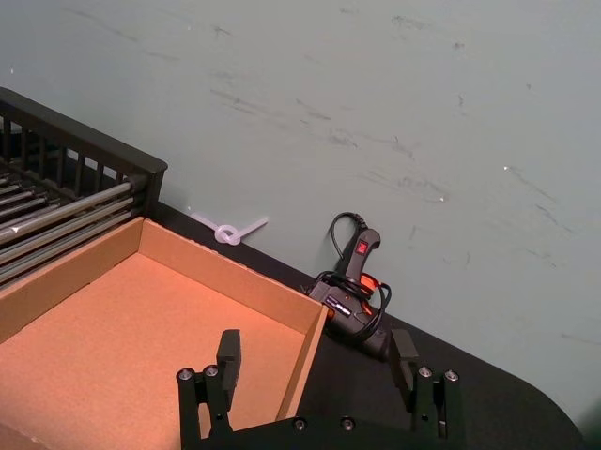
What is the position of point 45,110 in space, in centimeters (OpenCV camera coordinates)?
(-26.4, -12.4, 37.6)

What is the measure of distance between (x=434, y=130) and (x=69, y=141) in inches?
13.79

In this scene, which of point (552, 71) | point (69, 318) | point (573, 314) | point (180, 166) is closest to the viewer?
point (69, 318)

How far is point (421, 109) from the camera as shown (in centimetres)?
34.6

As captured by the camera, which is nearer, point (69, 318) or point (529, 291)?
point (69, 318)

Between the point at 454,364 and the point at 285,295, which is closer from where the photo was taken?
the point at 285,295

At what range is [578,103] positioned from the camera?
0.31 metres

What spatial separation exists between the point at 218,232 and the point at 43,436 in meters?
0.26

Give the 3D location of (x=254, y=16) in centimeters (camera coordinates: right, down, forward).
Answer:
(-4.7, -21.2, 36.3)

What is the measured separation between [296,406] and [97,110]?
0.43m

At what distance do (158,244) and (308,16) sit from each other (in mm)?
262

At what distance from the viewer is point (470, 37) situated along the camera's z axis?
31.5 cm

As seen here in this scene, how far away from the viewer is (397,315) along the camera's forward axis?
0.43m

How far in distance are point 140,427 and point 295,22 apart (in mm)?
360

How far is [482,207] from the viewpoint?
360 millimetres

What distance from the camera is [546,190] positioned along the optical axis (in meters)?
0.34

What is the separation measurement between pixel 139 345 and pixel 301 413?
0.440ft

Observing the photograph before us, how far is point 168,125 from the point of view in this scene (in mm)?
434

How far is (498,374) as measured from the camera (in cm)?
40.8

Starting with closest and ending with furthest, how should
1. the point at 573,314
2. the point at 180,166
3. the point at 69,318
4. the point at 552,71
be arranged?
the point at 69,318 < the point at 552,71 < the point at 573,314 < the point at 180,166

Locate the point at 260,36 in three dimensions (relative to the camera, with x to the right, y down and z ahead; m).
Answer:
(-0.042, -0.195, 0.367)

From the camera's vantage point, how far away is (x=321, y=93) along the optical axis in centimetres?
36.8

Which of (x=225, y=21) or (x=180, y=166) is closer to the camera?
(x=225, y=21)
